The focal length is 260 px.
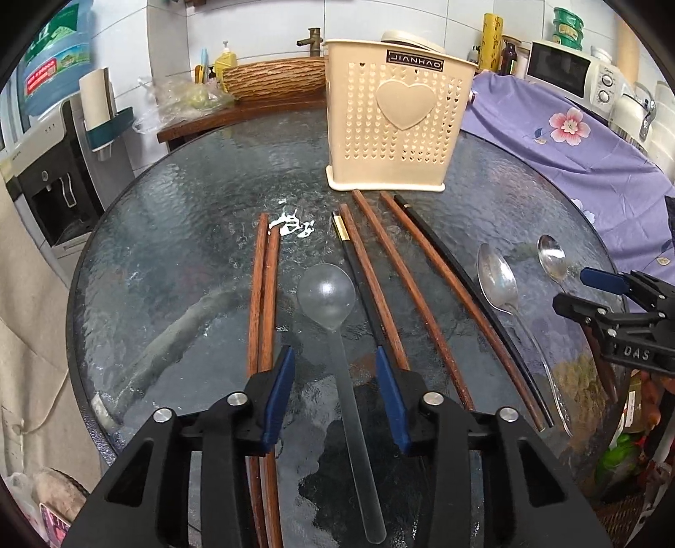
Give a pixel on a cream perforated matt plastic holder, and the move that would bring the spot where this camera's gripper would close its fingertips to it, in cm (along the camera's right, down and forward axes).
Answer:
(392, 122), offset (5.1, -18.1, 6.9)

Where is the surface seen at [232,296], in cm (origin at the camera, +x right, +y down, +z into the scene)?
(-7.2, 0.9, 16.8)

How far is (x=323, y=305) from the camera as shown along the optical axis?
165 millimetres

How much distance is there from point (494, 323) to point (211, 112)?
2.848 feet

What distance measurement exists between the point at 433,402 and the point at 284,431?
0.260ft

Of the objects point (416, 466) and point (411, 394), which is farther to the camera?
point (416, 466)

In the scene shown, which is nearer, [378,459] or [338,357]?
[378,459]

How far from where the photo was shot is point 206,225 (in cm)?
22.0

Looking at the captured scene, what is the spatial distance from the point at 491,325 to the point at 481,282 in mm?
33

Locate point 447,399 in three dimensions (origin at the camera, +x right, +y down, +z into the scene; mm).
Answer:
(36, 38, 74)

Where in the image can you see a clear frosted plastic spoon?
[327, 295]

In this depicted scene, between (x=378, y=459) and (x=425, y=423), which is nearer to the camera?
(x=425, y=423)

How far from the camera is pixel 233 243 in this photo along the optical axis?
0.666 ft

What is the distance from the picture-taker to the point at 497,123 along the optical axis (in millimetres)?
584

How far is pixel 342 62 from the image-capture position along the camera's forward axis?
5.97 inches

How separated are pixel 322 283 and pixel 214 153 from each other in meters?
0.33

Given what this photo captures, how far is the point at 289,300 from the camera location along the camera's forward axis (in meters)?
0.17

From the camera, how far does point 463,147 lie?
399 mm

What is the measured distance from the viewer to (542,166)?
1.765 feet
